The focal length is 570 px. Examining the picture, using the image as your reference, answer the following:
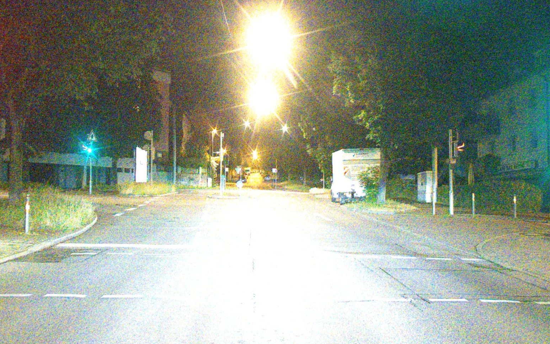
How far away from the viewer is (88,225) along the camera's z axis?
52.8 feet

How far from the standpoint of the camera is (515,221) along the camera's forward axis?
1996 cm

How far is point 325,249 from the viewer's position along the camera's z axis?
41.1 feet

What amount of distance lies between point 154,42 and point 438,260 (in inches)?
508

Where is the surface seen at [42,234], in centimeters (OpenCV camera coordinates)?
(-548, 140, 1350)

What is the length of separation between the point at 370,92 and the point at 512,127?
19.8m

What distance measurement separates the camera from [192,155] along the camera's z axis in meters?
76.1

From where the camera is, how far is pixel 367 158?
31.7m

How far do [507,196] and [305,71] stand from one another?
2013 cm

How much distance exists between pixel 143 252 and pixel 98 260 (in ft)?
4.67

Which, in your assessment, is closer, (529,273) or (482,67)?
(529,273)

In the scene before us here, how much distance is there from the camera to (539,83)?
3818 centimetres

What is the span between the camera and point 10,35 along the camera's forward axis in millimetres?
15572

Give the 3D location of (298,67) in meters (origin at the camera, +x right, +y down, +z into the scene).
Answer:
(1.78, -7.63, 44.18)

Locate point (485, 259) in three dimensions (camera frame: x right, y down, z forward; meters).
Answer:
(4.19, 1.65, 11.44)

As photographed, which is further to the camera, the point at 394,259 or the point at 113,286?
the point at 394,259

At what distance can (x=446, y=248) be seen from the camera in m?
13.2

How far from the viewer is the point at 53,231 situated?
14.3m

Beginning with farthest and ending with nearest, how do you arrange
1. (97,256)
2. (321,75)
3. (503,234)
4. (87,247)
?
1. (321,75)
2. (503,234)
3. (87,247)
4. (97,256)

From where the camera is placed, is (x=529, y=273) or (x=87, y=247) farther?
(x=87, y=247)

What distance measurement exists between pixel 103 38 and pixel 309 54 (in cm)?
2615

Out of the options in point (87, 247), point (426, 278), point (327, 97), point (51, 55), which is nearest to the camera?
point (426, 278)

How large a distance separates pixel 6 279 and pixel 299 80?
37357 mm
